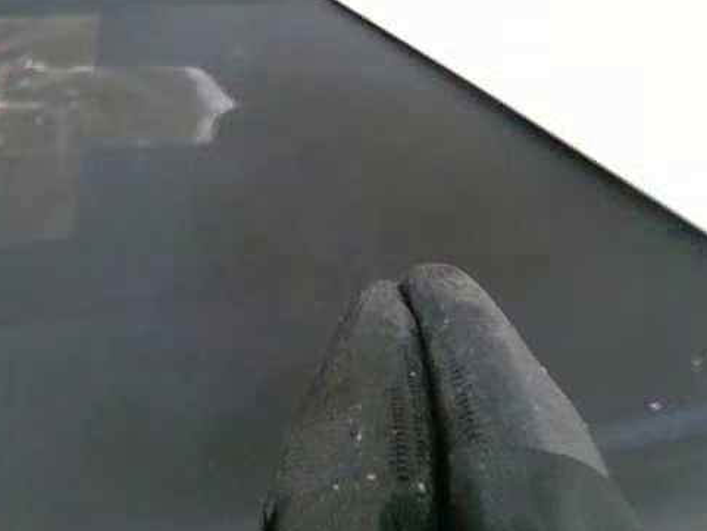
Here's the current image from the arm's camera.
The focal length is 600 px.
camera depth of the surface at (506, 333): 7.0 cm.
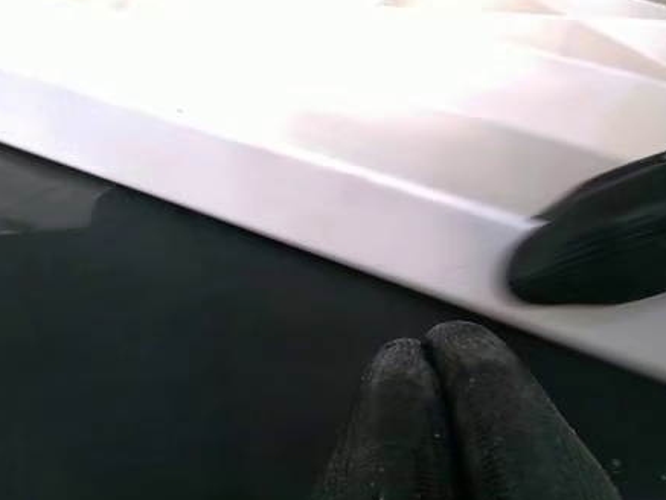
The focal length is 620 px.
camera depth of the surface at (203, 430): 16.4 cm.
